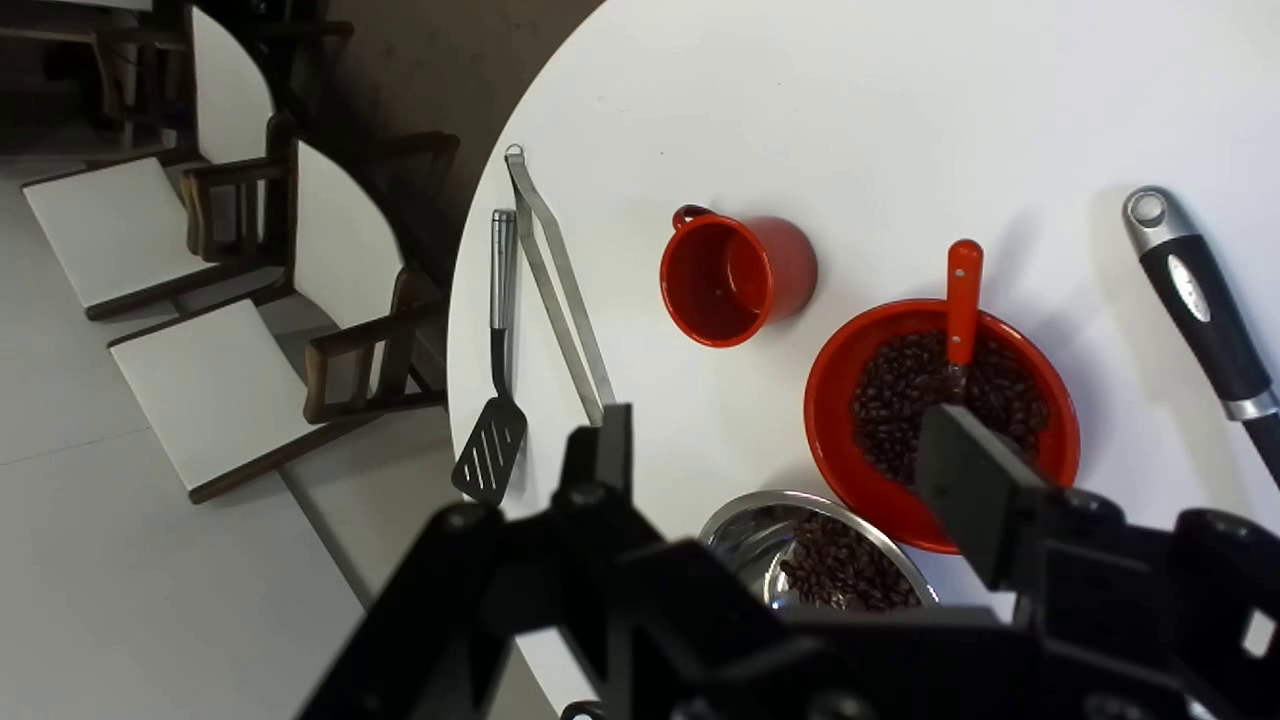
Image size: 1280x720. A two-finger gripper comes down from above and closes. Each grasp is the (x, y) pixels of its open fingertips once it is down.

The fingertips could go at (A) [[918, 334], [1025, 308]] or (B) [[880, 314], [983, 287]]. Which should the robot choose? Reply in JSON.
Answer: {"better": "A", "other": "finger_hits_object"}

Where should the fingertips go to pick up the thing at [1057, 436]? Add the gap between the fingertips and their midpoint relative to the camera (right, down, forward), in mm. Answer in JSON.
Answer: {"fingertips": [[933, 327], [1008, 317]], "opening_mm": 45, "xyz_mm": [204, -23, 453]}

